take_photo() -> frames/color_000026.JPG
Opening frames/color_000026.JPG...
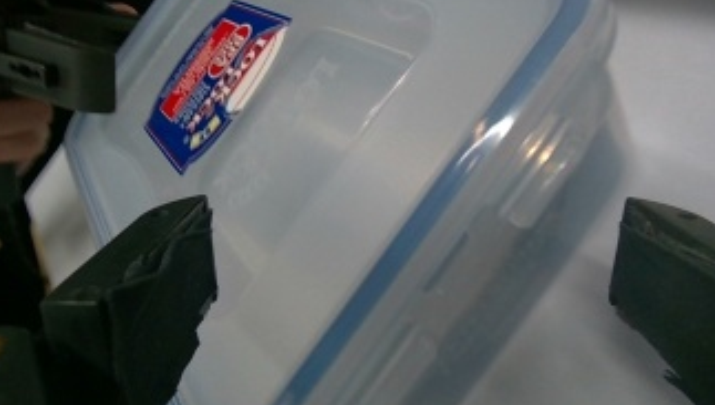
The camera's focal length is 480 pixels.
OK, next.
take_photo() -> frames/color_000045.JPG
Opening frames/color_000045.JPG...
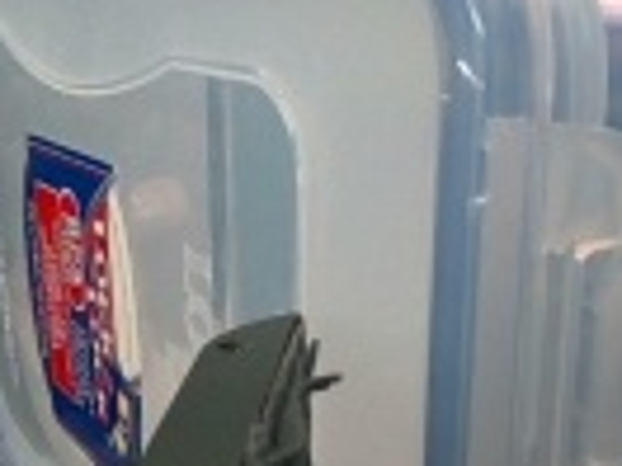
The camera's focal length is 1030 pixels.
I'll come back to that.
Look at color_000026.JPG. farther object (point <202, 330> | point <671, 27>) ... point <671, 27>
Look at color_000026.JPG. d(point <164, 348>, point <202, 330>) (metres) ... 0.02
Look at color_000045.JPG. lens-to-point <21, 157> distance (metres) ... 0.22
